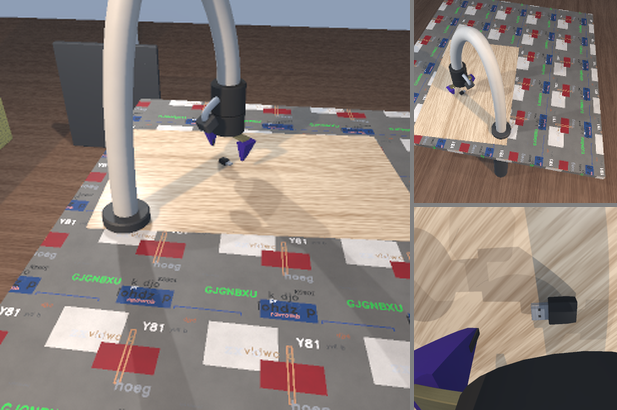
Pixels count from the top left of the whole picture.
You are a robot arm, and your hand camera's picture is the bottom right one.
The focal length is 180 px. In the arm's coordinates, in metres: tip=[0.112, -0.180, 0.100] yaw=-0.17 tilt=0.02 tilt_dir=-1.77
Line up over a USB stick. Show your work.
USB stick: at (555, 310)
Spot straight below the gripper: (550, 313)
Gap right in the image ≈ 0.002 m
Gap up in the image ≈ 0.003 m
Image right, in the arm's axes = (cos(yaw), sin(yaw)) = (cos(-0.17), sin(-0.17)) = (0.986, -0.169)
Image up, in the arm's axes = (-sin(yaw), cos(yaw)) = (0.169, 0.986)
Move = gap right · image right + gap up · image up = 0.002 · (0.986, -0.169) + 0.003 · (0.169, 0.986) = (0.002, 0.003) m
Target = tip + move = (0.112, -0.180) + (0.002, 0.003) = (0.114, -0.177) m
Length of the move = √(0.002² + 0.003²) = 0.004 m
Lined up to begin with (within 0.02 m)? 0.004 < 0.02, so yes
